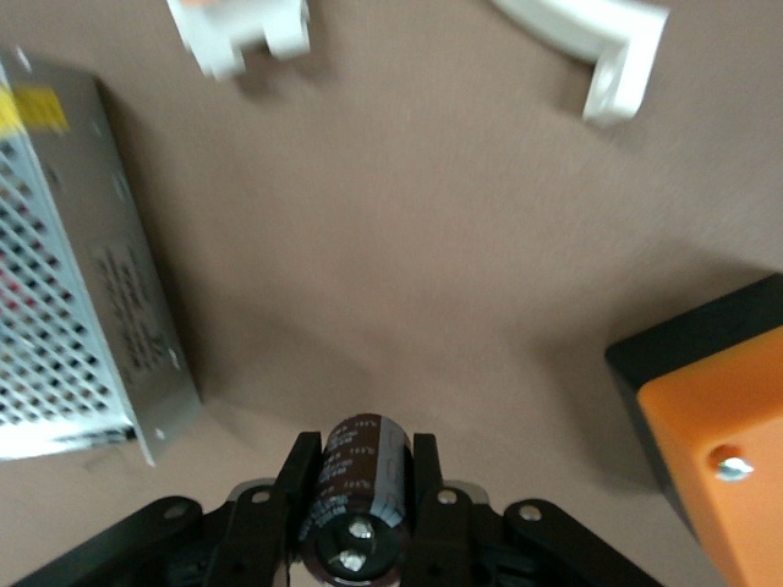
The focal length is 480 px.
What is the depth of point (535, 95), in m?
0.15
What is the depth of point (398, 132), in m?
0.15
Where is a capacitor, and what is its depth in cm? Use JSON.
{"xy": [355, 537], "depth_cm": 12.1}
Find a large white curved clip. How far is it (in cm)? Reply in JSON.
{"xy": [609, 33], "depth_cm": 12.5}
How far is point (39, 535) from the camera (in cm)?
21.0
